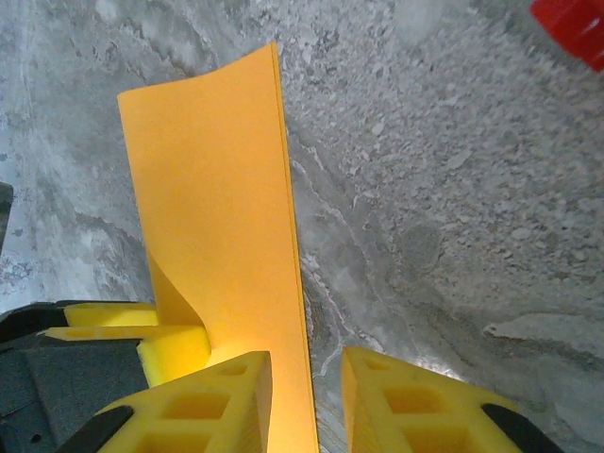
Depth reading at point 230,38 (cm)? The depth is 13 centimetres.
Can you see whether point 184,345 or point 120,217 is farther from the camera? Point 120,217, it's more distant.
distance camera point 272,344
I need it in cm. Estimated at 15 centimetres.
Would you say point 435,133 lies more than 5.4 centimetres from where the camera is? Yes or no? yes
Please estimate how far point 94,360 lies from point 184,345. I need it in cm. Straight line: 4 centimetres.
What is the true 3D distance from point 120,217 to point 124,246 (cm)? That's roughly 2 centimetres.
